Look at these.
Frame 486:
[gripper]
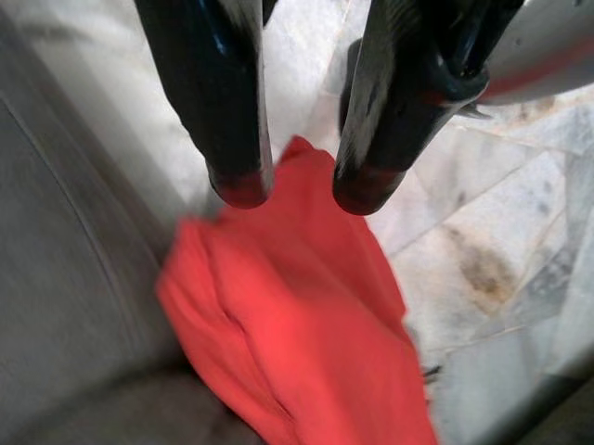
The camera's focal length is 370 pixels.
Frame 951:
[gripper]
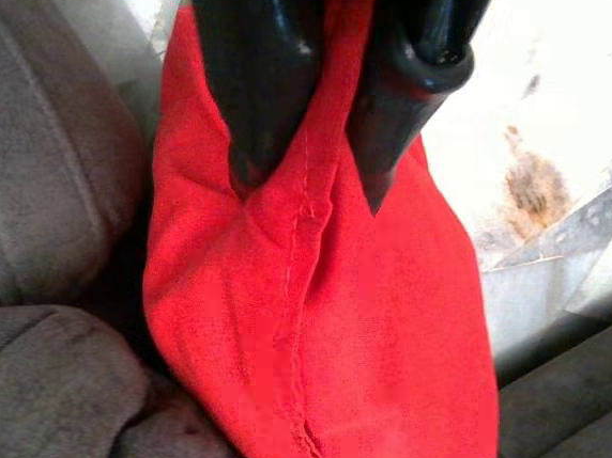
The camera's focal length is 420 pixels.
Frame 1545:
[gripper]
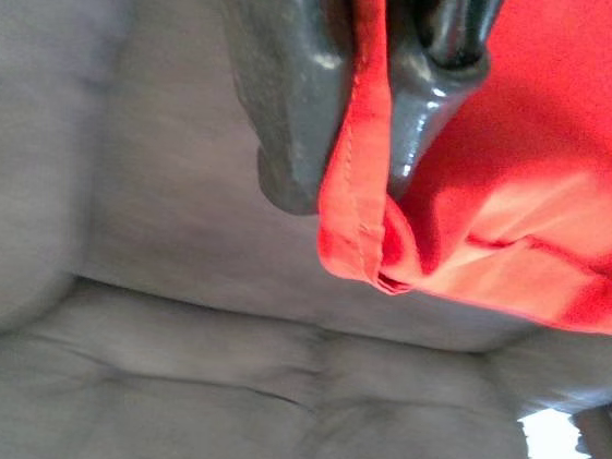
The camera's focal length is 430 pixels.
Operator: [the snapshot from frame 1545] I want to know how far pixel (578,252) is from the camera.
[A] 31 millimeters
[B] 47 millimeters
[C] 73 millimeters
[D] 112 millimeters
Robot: [D]
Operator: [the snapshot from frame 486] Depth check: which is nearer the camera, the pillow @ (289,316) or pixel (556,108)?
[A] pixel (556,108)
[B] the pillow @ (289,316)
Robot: [B]
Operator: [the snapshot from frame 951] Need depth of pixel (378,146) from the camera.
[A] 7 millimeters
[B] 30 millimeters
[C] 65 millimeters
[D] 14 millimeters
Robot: [C]
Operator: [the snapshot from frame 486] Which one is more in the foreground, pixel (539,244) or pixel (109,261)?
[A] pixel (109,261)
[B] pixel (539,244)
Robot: [A]
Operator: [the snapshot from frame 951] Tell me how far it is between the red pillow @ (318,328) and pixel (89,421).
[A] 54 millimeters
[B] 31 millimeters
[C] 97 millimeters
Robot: [A]
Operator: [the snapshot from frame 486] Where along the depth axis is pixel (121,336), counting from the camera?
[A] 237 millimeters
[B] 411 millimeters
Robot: [A]
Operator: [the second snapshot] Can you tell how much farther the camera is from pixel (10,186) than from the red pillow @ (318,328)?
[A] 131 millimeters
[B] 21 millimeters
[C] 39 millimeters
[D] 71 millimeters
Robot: [D]
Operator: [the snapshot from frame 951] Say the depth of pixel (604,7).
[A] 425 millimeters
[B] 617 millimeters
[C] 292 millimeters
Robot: [B]
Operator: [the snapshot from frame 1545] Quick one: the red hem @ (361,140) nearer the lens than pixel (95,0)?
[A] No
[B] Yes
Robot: [B]
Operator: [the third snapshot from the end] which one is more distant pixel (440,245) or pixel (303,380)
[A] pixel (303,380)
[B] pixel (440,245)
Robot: [B]
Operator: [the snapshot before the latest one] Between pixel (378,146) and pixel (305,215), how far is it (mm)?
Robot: 15 millimeters
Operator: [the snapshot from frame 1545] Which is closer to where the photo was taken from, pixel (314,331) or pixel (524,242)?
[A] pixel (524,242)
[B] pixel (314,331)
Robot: [A]
